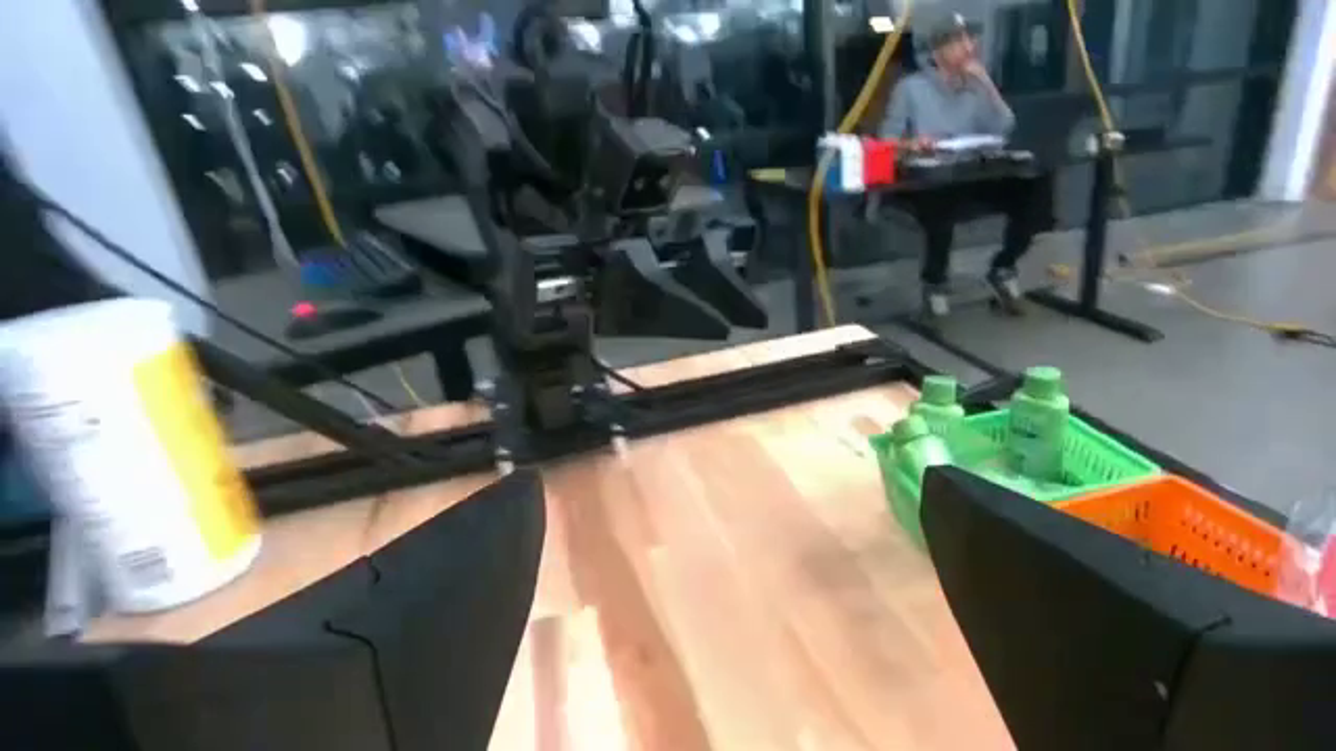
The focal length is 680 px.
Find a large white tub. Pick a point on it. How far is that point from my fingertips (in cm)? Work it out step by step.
Where the fingertips would meet: at (747, 489), depth ≈ 10.9 cm
Large white tub: at (126, 459), depth ≈ 44.9 cm
Ahead = object depth - fingertip depth = 44.9 - 10.9 = 34.0 cm
Right of the fingertips ≈ -38.5 cm
Down from the fingertips ≈ 3.9 cm
Straight-line distance = √(ahead² + right² + down²) = √(34.0² + (-38.5)² + 3.9²) = 51.5 cm
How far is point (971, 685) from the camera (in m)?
0.365
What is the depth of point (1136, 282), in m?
3.377
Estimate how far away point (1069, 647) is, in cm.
7.3
